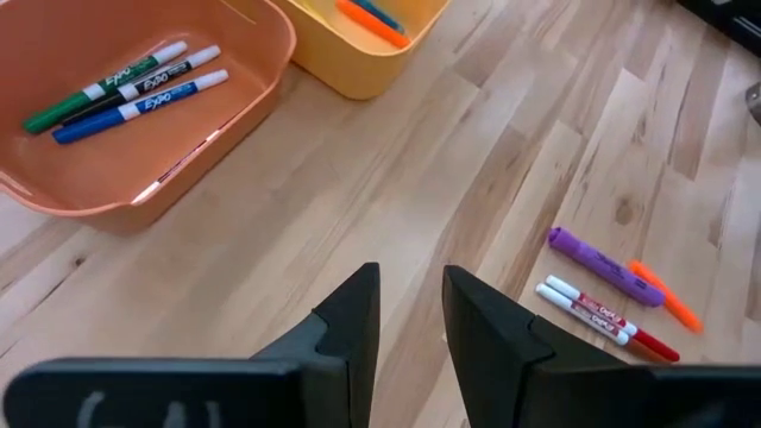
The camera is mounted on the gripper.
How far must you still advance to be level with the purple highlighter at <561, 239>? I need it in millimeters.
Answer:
230
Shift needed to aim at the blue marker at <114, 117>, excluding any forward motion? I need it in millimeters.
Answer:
218 to the left, 28 up
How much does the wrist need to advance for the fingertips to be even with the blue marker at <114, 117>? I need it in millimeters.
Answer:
206
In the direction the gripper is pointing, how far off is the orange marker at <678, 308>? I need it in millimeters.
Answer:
218
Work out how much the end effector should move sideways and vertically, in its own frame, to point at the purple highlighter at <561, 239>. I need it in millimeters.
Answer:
154 to the right, 84 down
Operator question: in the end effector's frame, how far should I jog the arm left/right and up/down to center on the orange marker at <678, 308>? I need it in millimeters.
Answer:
272 to the right, 151 down
